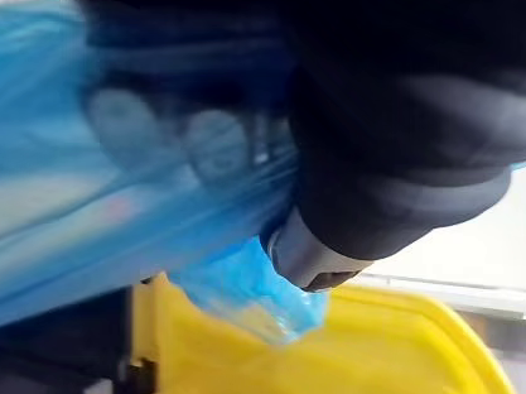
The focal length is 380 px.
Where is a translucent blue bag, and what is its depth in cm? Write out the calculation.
Location: (90, 149)
Edges: (102, 5), (109, 289)
Span in pixels = √((109 - 102)² + (289 - 5)²) = 284 px
True span ≈ 9.8 cm
Distance from the camera = focal length · true span / span in pixels = 380 · 9.8 / 284 = 13.1 cm
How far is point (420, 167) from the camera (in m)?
0.089
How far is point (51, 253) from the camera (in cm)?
13.2
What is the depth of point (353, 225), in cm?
11.1
